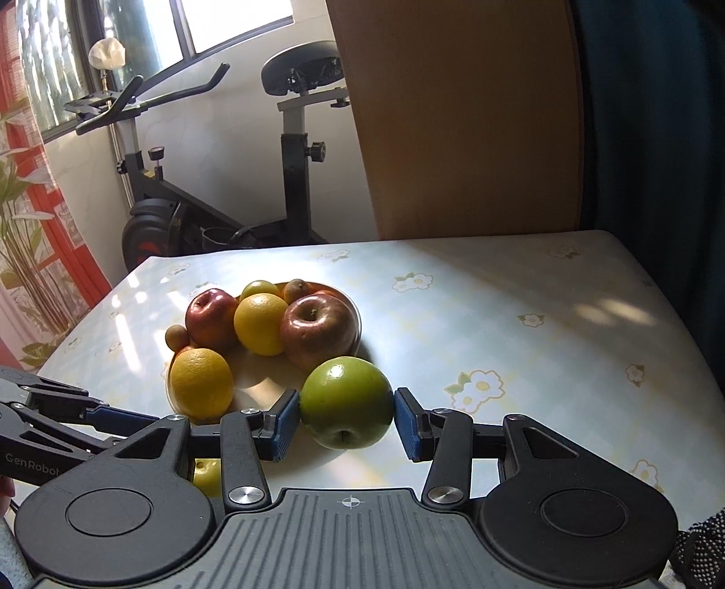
For this photo, is the point at <266, 329> or the point at <364, 201> closer to the camera?
The point at <266, 329>
Depth ordering question: the point at <205, 168> in front of the point at <594, 532> relative to the camera?
No
what is distance between the point at <205, 168> and the point at <364, 201>
64.2 cm
